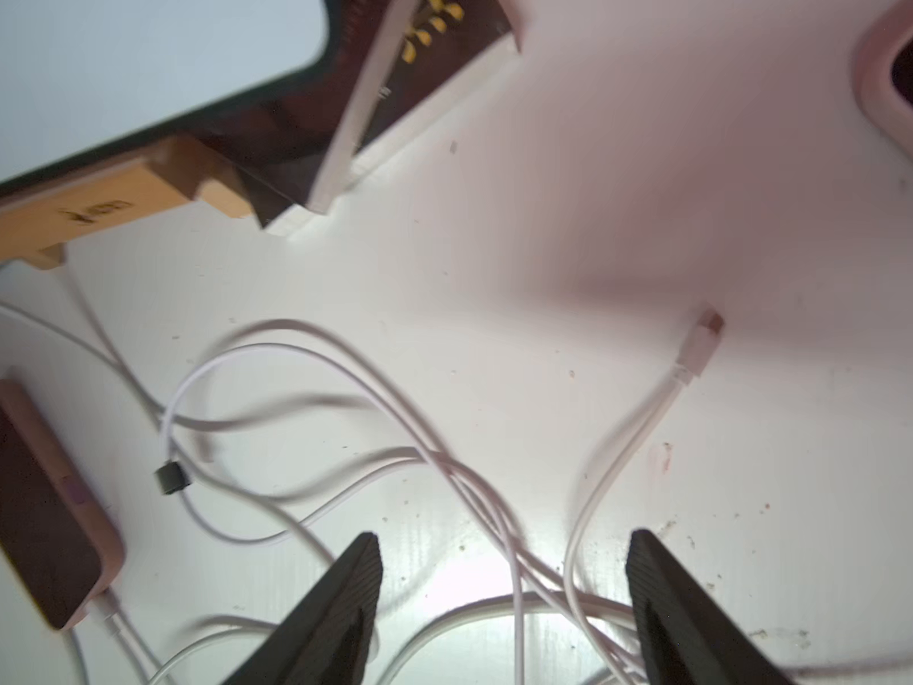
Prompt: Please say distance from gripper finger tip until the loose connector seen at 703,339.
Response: The distance from the fingertips to the loose connector seen at 703,339 is 11.6 centimetres.

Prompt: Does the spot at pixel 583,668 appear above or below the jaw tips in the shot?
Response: In the shot, the spot at pixel 583,668 is below the jaw tips.

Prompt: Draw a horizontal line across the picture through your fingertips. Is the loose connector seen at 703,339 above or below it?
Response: In the picture, the loose connector seen at 703,339 is above the fingertips.

